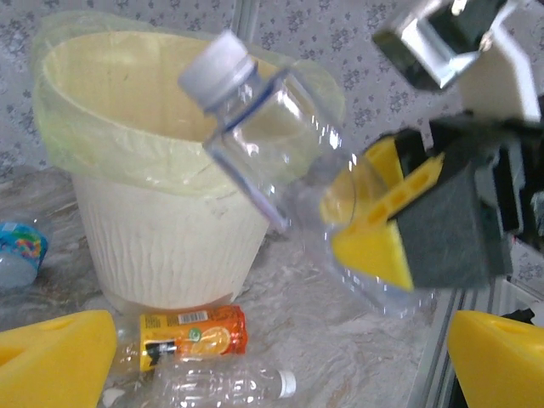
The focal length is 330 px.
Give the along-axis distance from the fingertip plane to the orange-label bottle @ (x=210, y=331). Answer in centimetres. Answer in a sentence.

The forward distance from the fingertips along the approach axis to the orange-label bottle @ (x=210, y=331) is 21.9 centimetres.

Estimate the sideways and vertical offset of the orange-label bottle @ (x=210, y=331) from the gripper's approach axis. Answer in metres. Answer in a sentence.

The sideways and vertical offset from the gripper's axis to the orange-label bottle @ (x=210, y=331) is 0.081 metres to the left and 0.232 metres down.

